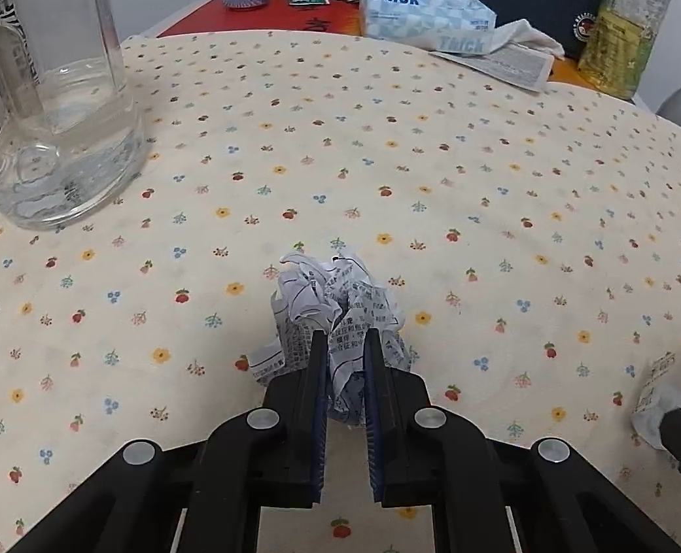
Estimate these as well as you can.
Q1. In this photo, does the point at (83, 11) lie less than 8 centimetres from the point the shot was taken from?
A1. no

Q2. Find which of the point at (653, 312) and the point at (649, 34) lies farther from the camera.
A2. The point at (649, 34), it's more distant.

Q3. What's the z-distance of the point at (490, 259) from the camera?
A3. The depth is 20.5 centimetres.

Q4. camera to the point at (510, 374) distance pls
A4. The point at (510, 374) sits about 16.7 centimetres away.

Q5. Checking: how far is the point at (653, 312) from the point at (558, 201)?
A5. ~9.9 centimetres

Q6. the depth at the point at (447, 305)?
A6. That's 18.8 centimetres.

